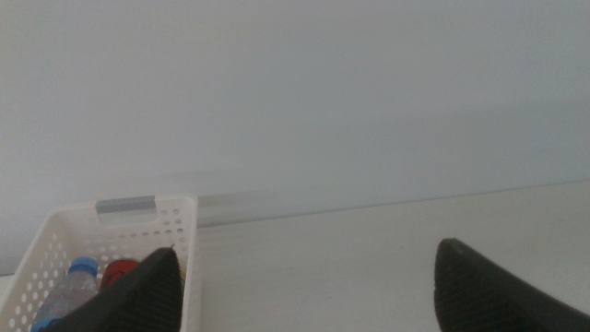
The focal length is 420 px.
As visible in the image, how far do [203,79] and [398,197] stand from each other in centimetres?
39.6

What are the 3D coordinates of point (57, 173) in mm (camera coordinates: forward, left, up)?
(612, 353, -8)

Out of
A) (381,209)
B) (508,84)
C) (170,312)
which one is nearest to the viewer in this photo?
(170,312)

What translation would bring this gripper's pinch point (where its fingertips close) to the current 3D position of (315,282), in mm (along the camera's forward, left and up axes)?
(486, -20, -137)

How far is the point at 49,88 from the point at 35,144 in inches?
3.59

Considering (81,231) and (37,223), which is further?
(37,223)

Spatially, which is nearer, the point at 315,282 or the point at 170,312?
the point at 170,312

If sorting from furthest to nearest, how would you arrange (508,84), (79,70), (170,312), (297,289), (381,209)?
(381,209), (508,84), (297,289), (79,70), (170,312)

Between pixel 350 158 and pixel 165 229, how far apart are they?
0.305 metres

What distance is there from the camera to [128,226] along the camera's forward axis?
555 millimetres

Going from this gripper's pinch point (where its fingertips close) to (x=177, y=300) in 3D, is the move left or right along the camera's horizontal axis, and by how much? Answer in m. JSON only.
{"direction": "left", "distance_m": 0.036}

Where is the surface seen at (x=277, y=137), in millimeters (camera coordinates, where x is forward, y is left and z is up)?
(636, 33, 46)

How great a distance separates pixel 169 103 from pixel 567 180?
722 mm

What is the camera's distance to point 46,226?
0.506 meters

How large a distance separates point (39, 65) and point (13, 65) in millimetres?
31

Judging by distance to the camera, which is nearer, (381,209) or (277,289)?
(277,289)

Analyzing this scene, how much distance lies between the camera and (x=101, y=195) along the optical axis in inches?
25.40

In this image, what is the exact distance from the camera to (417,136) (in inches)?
26.62

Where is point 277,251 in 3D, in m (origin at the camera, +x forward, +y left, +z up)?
(0.658, 0.035, -0.131)

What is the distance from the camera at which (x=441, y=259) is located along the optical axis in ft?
0.372

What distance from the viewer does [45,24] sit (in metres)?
0.497

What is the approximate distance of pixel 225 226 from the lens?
0.711 metres

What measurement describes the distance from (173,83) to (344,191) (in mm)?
329

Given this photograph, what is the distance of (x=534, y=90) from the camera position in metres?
0.661

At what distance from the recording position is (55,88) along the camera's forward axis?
542mm

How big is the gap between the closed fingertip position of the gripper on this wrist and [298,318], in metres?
0.471

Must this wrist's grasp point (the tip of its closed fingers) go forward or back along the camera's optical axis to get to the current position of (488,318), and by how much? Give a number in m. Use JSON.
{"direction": "back", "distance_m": 0.029}
